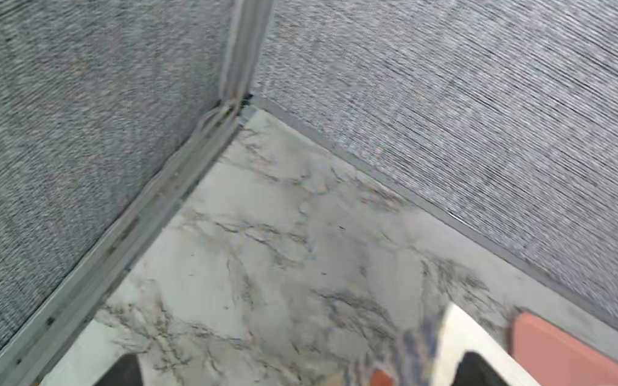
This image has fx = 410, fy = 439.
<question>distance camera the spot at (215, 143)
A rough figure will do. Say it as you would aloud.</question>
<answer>Fifty-eight centimetres.</answer>
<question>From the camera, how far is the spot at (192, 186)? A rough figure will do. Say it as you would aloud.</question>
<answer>Fifty-three centimetres.</answer>
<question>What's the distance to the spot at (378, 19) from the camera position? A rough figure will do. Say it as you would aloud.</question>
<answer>Fifty-four centimetres.</answer>
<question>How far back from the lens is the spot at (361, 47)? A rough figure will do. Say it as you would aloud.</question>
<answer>Fifty-eight centimetres.</answer>
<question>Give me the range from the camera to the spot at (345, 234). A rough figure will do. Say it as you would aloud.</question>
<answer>Fifty-eight centimetres.</answer>
